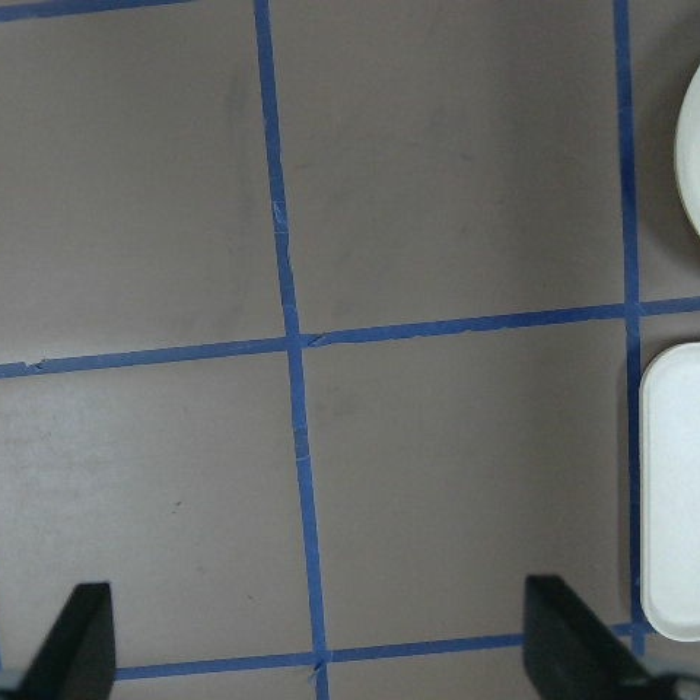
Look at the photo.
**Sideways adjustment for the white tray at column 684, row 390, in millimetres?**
Right: 287 mm

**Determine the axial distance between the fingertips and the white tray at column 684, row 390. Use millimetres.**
325 mm

